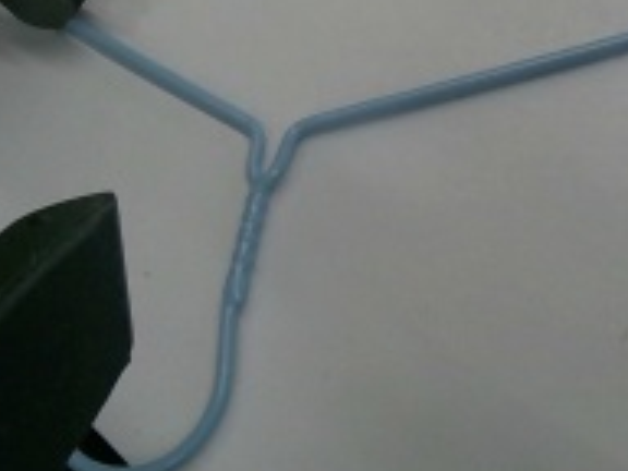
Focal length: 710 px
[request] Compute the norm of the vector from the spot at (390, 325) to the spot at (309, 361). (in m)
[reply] About 0.023 metres
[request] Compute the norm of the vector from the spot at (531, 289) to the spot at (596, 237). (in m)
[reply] About 0.022 metres
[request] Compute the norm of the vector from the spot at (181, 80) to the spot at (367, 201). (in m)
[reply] About 0.075 metres
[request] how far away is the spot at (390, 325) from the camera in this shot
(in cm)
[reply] About 18.0 centimetres
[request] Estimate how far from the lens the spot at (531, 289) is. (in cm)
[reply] About 17.5 centimetres
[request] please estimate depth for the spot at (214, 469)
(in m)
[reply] About 0.178 metres
